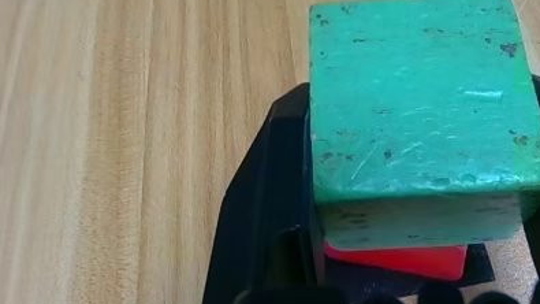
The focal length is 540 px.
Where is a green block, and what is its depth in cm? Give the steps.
Pixel: (431, 149)
Edges: (312, 129), (539, 112)
Size in pixels = √((539 - 312)² + (129 - 112)²) = 228 px
Actual size ≈ 4.2 cm
Distance from the camera = focal length × actual size / size in pixels = 540 × 4.2 / 228 = 9.9 cm
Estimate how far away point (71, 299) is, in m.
0.168
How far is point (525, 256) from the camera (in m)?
0.155
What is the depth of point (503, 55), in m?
0.104
